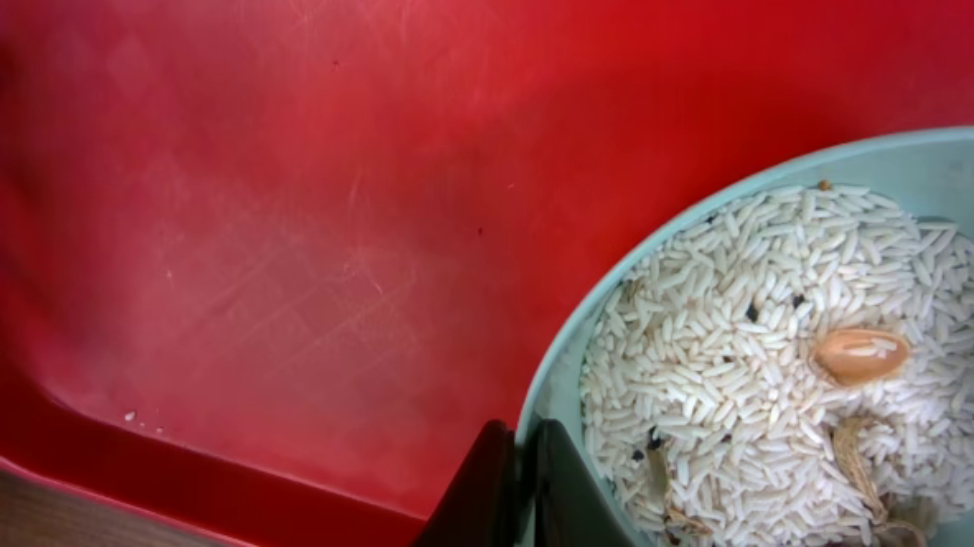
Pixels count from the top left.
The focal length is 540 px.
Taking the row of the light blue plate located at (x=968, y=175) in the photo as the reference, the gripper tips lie below it.
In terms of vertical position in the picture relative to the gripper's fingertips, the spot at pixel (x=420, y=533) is further down.
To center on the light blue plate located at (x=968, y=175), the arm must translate right.
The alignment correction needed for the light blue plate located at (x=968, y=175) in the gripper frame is 7.7 cm to the right and 4.4 cm up.
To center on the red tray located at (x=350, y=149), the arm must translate left.
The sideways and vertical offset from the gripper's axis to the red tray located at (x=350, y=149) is 4.0 cm to the left and 4.0 cm up.
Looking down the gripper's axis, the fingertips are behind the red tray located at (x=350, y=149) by 5.1 cm.
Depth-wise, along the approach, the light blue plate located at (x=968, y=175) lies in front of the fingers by 1.8 cm.
